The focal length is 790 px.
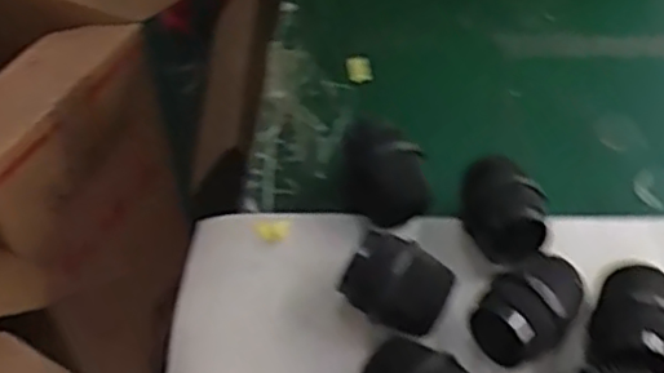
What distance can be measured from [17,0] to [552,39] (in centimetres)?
75.9

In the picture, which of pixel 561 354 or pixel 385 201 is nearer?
pixel 561 354

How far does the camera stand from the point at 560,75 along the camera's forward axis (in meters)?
0.540

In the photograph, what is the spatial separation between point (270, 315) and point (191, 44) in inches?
45.83

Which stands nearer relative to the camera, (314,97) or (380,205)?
(380,205)

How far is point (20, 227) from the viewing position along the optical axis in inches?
32.80

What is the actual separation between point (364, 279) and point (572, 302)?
112mm

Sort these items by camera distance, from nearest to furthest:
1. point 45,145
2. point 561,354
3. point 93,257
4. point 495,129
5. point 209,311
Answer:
point 561,354
point 209,311
point 495,129
point 45,145
point 93,257

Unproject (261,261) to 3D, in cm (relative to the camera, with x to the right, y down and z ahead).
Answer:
(-4.1, 4.4, 47.1)

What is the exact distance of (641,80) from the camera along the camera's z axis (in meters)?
0.534

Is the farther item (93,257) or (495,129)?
(93,257)

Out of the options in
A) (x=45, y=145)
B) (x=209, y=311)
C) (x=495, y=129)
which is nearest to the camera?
(x=209, y=311)

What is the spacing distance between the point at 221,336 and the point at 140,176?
55.3cm

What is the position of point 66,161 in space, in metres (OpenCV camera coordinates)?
(-0.278, -0.026, 0.855)

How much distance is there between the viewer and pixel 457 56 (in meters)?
0.547

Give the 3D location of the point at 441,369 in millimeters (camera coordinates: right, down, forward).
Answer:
(53, 88, 378)

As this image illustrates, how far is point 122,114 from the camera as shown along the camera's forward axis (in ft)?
2.975

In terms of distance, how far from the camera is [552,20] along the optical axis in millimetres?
573

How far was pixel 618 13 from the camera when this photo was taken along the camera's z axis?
57.0 centimetres

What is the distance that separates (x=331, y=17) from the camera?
59.0cm

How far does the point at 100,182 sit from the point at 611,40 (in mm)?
591

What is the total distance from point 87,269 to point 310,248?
51.4cm

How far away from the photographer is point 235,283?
1.528ft
